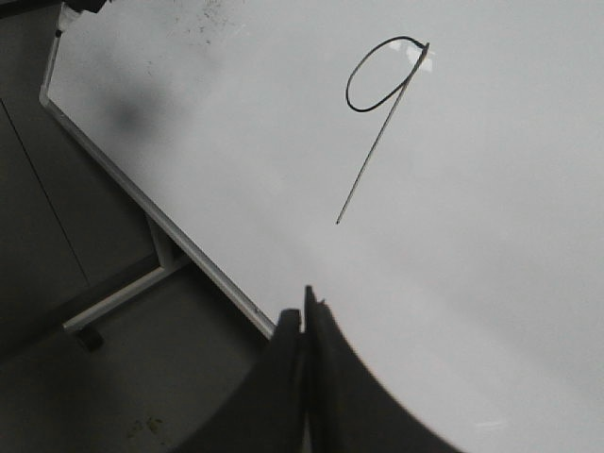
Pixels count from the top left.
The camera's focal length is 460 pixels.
The distance between the lens and the spot at (580, 420) is 31.9 centimeters.
The spot at (447, 353) and the spot at (421, 392) sit about 4.4 centimeters from each other.
Taking depth into account, the spot at (580, 420) and the spot at (400, 34) are 31.8 centimeters apart.
The spot at (358, 309) lies at roughly 42.8 centimeters from the camera.
From the viewpoint, the spot at (221, 192) is farther than the spot at (340, 73) by approximately 10.7 centimeters.
